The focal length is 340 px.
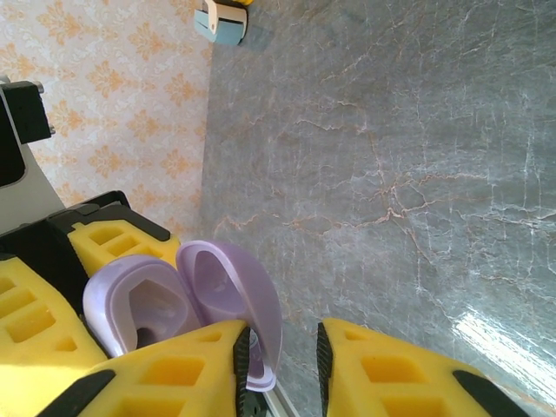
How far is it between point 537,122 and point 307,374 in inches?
11.15

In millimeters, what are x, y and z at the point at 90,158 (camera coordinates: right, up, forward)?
(-339, 84, 599)

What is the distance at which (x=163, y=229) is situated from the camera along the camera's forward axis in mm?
135

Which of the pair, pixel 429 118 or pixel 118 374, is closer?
pixel 118 374

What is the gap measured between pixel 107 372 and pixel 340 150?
24.1 centimetres

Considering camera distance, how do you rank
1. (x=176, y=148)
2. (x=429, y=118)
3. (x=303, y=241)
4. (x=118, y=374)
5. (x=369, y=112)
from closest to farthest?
(x=118, y=374)
(x=429, y=118)
(x=369, y=112)
(x=303, y=241)
(x=176, y=148)

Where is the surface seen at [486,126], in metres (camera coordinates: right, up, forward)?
(0.106, 0.041, 0.174)

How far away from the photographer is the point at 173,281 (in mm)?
90

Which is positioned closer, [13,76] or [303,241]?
[303,241]

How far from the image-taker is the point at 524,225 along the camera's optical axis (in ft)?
0.525

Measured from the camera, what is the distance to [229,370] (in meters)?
0.068

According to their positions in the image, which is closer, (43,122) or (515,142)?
(43,122)

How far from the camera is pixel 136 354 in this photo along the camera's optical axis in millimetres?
69

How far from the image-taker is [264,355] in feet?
0.293

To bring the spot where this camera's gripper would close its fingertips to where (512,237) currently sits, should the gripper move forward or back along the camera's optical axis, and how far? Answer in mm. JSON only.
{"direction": "forward", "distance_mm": 71}

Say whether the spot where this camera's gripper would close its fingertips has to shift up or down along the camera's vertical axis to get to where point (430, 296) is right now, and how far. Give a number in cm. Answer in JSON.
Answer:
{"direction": "down", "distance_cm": 2.0}

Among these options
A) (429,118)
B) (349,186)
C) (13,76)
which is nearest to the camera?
(429,118)

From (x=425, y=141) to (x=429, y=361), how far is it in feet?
0.550

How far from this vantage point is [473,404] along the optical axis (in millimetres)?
54

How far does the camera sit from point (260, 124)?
1.331 ft

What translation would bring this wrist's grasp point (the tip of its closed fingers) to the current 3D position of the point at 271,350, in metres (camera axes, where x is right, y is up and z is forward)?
(-0.003, -0.004, -0.003)

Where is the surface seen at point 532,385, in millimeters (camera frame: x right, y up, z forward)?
(118, -85, 159)

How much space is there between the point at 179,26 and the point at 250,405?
60.5 cm

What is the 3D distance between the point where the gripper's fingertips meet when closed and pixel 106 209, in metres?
0.097

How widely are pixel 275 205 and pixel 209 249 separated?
0.290 metres

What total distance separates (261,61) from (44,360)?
1.250 ft

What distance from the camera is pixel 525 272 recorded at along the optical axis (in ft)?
0.526
